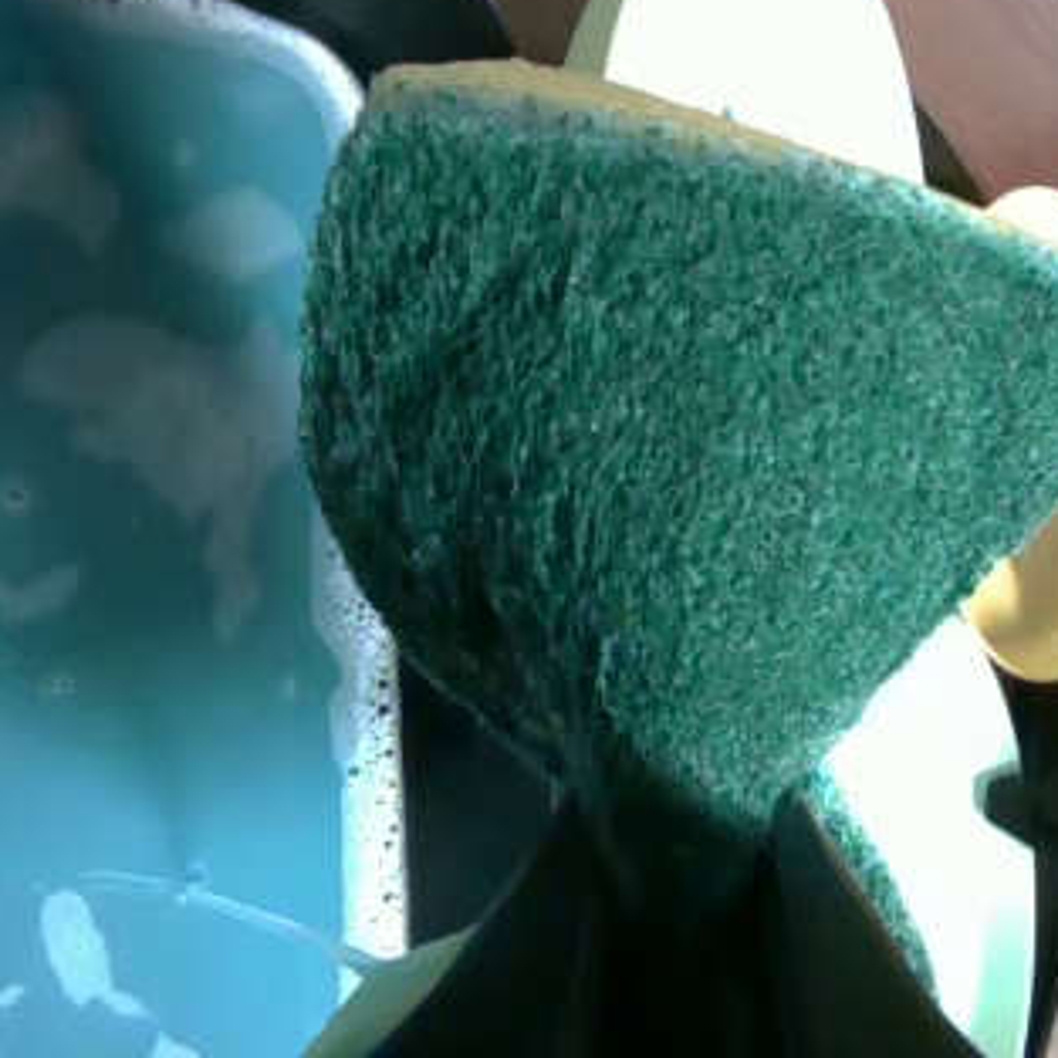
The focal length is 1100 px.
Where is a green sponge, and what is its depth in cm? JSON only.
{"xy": [721, 387], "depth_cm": 7.7}
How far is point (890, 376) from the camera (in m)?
0.079
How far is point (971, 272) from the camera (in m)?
0.077
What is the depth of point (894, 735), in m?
0.354
